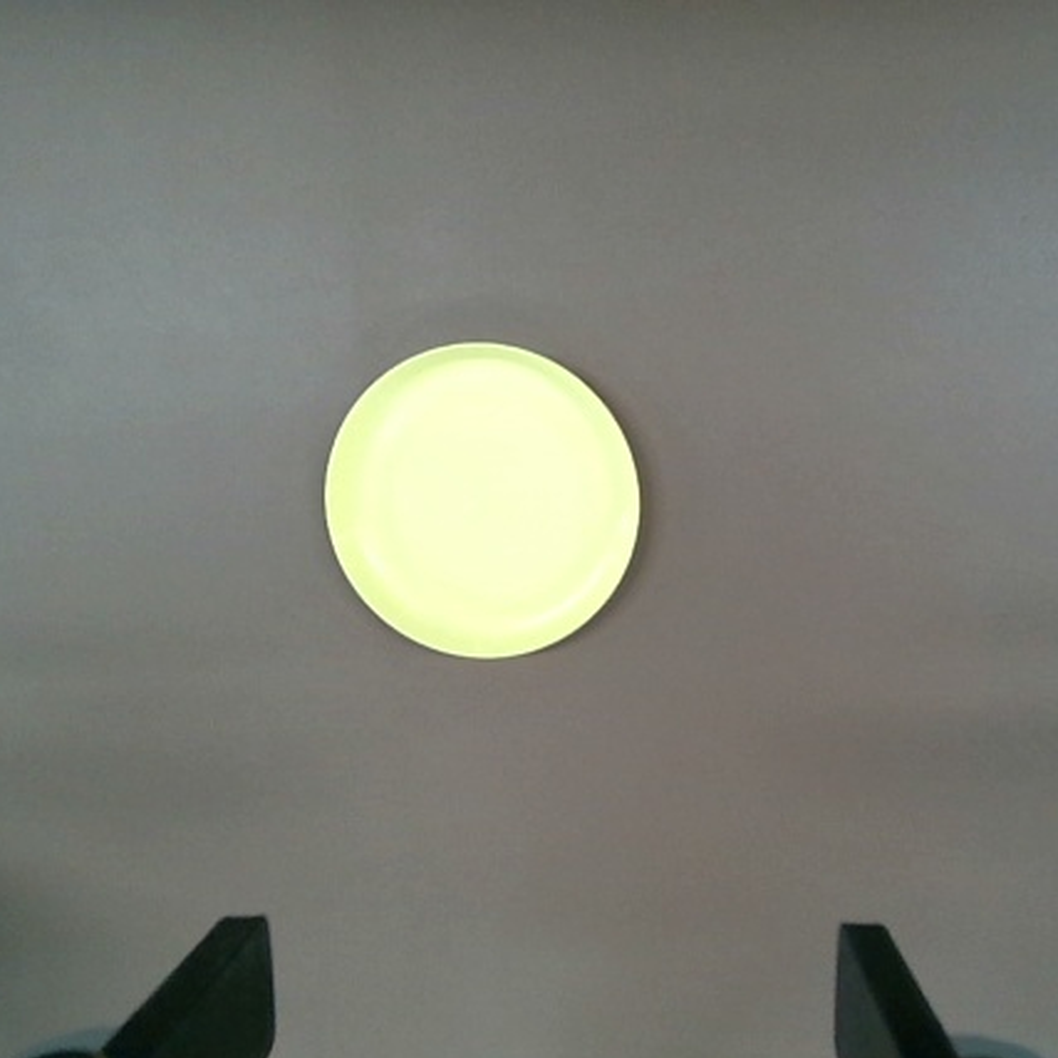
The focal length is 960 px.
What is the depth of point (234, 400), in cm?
57.5
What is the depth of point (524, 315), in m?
0.561
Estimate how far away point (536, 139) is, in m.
0.543
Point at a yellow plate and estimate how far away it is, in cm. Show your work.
Position in the image: (481, 481)
Endpoints: (325, 500), (638, 500)
Size in pixels = 638 − 325 = 313 px
Real size ≈ 18.5 cm
Distance from the camera = focal length × real size ÷ size in pixels = 960 × 18.5 ÷ 313 = 56.7 cm
